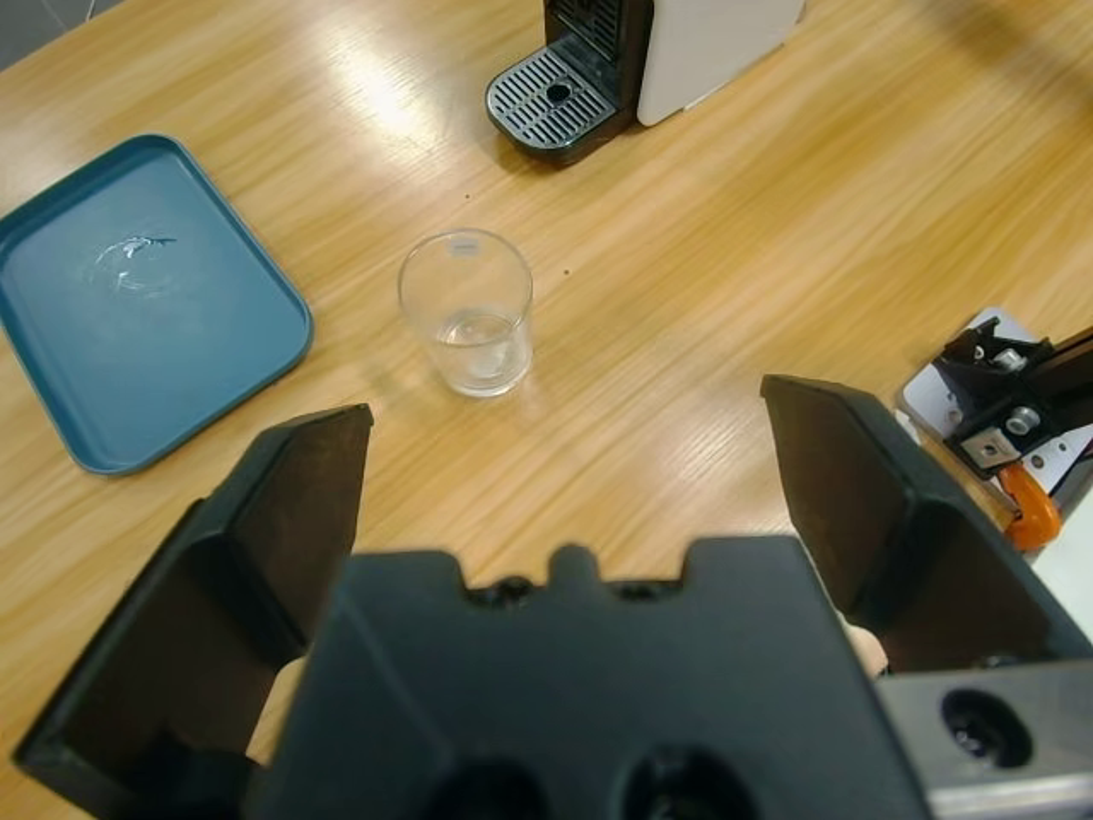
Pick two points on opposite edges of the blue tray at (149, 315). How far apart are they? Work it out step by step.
Actual size ≈ 17.3 cm
Opposite edges: (27, 373), (244, 229)
Apparent size = sqrt((244 - 27)^2 + (373 - 229)^2) = 260 px
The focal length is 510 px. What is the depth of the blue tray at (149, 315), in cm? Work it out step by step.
Distance from the camera = focal length * actual size / apparent size = 510 * 17.3 / 260 = 33.9 cm
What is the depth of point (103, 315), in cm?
34.9
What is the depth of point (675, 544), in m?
0.321
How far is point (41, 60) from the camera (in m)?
0.411
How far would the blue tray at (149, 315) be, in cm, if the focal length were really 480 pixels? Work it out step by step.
Distance from the camera = focal length * actual size / apparent size = 480 * 17.3 / 260 = 31.9 cm
